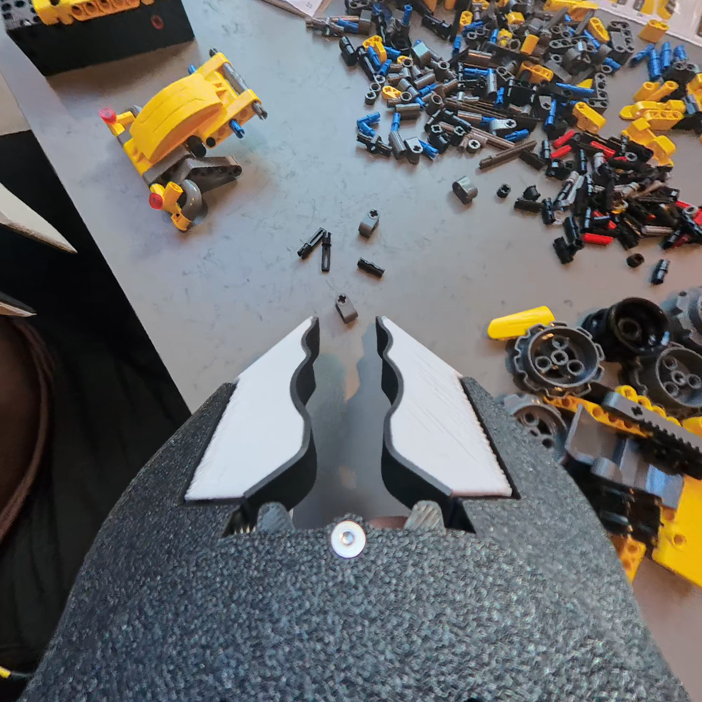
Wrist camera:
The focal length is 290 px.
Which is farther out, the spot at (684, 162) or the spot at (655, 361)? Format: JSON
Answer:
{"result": "spot at (684, 162)"}
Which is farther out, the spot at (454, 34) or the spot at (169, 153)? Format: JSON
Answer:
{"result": "spot at (454, 34)"}
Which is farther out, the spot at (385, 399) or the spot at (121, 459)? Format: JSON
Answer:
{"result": "spot at (121, 459)"}
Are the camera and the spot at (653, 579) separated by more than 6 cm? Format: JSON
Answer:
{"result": true}
